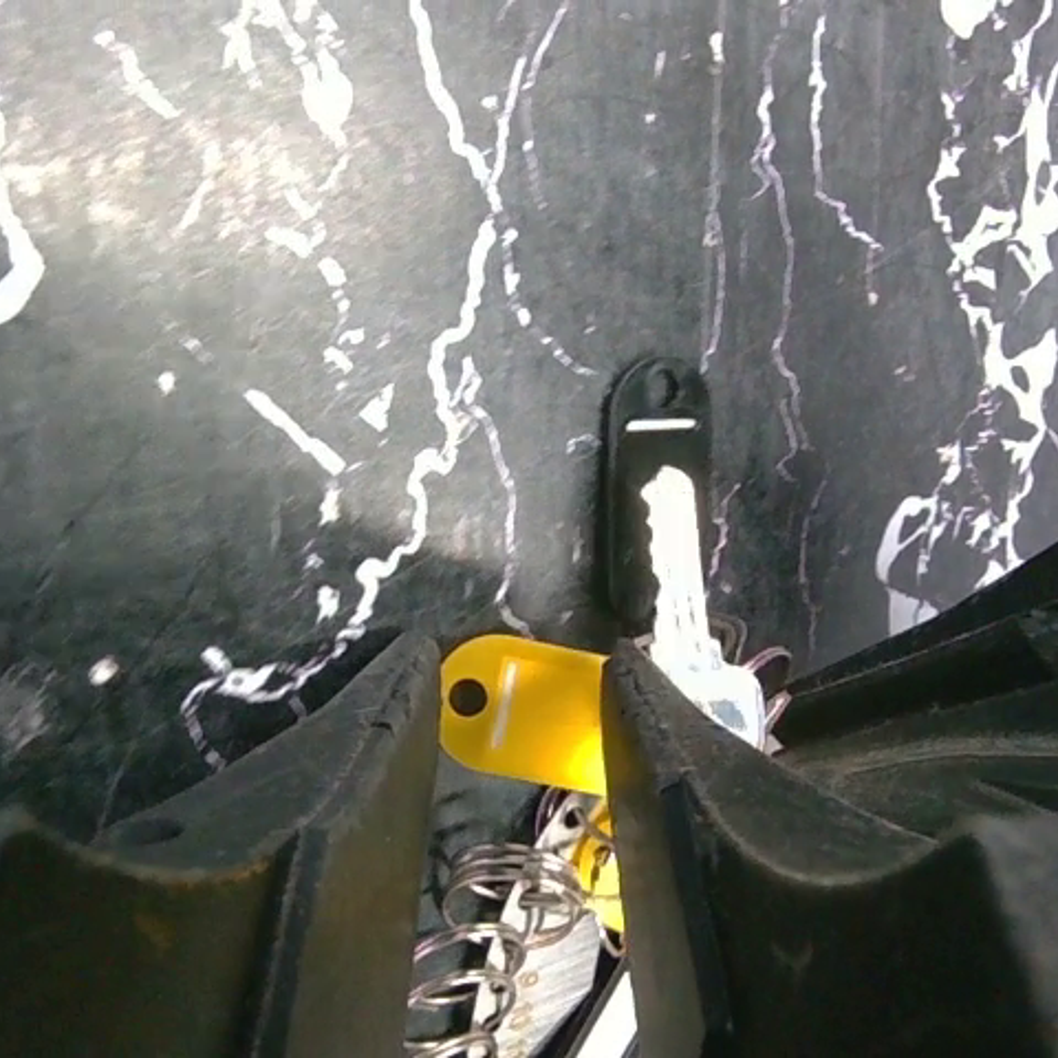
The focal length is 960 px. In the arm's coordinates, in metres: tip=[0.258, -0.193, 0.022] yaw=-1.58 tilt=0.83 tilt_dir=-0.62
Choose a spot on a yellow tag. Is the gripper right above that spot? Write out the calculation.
Yellow tag: at (516, 682)
Where the gripper would land: (514, 651)
Gap right in the image ~ -0.001 m
Gap up in the image ~ -0.005 m
Image right, in the arm's axes = (cos(yaw), sin(yaw)) = (cos(-1.58), sin(-1.58)) = (-0.009, -1.000)
Image up, in the arm's axes = (-sin(yaw), cos(yaw)) = (1.000, -0.009)
Move = gap right * image right + gap up * image up = -0.001 * (-0.009, -1.000) + (-0.005) * (1.000, -0.009) = (-0.005, 0.001) m
Target = tip + move = (0.258, -0.193) + (-0.005, 0.001) = (0.253, -0.192) m
Length of the move = sqrt((-0.005)**2 + 0.001**2) = 0.005 m
Lined up (within 0.02 m)? 0.005 < 0.02, so yes
